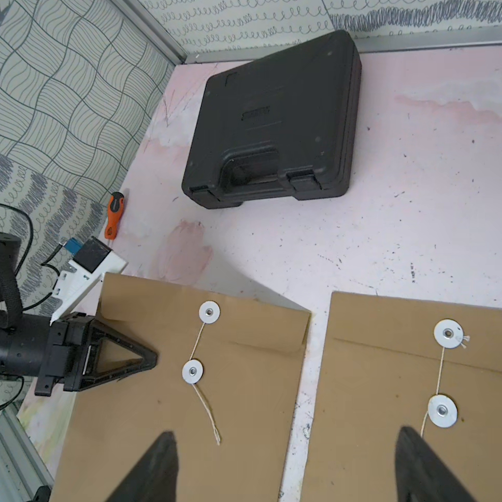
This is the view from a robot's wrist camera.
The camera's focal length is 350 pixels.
Question: How much do the fingers need to go left or right to get in line with the white disc located at <443, 414>?
Answer: 0.138 m right

Question: Gripper-to-black case located at <274, 135> alignment offset, please.
Answer: 0.013 m left, 0.016 m up

Question: How far forward, along the gripper's axis, is the black case located at <274, 135> from the tips of the jaws?
Answer: Approx. 0.373 m

